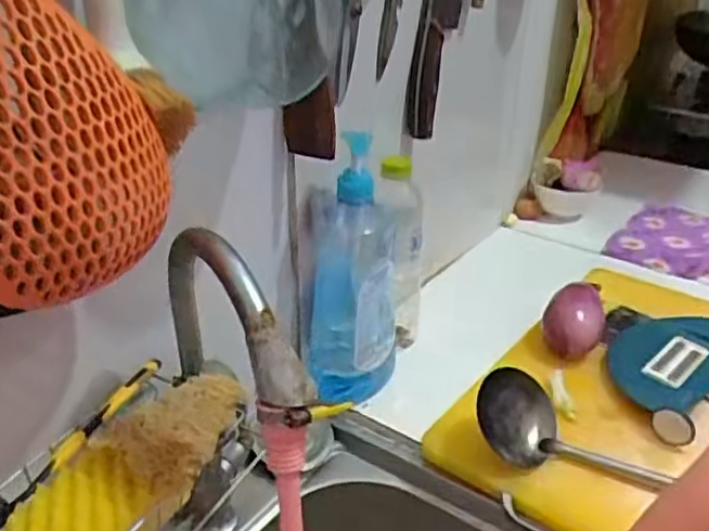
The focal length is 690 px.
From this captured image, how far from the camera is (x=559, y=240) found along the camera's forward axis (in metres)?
1.084

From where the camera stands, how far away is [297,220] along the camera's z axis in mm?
678

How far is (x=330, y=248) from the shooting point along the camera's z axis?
0.698m

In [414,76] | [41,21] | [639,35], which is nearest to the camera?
[41,21]

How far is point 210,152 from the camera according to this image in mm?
619

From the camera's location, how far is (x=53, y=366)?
1.584 ft

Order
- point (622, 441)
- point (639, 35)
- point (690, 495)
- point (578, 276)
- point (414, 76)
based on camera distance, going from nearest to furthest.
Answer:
point (690, 495) → point (622, 441) → point (414, 76) → point (578, 276) → point (639, 35)

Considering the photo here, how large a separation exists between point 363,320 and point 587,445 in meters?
0.245

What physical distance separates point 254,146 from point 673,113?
1057 millimetres

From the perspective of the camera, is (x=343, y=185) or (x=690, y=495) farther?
(x=343, y=185)

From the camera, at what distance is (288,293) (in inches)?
28.19

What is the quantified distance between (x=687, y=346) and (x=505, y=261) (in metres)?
0.339

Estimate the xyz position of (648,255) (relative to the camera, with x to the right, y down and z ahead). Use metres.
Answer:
(0.442, -0.015, 1.031)

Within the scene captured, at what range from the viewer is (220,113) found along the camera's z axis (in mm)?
590

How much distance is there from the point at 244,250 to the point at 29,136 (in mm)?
354

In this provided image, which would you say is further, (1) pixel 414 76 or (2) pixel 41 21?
(1) pixel 414 76

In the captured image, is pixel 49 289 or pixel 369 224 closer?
pixel 49 289

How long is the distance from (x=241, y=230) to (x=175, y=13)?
21.8 centimetres

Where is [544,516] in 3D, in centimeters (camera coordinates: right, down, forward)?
(16.5, 21.7, 59.3)

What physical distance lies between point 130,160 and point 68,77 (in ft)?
0.176

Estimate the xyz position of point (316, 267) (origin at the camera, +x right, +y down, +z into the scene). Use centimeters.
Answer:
(-4.0, 0.2, 70.7)

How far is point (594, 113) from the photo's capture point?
1.422 metres

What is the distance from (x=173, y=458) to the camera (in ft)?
1.426
